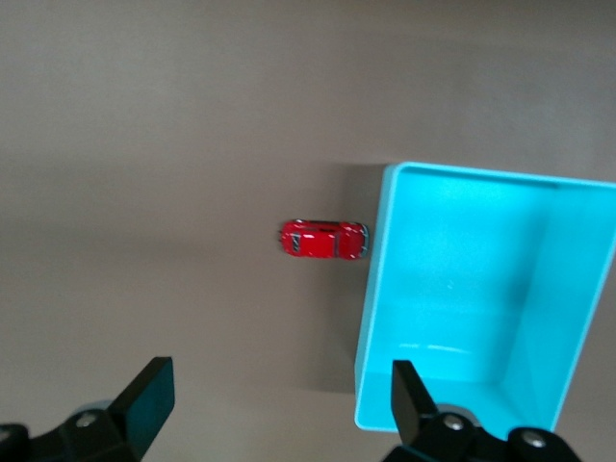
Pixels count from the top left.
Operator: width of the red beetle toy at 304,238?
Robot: Just about 0.044 metres.
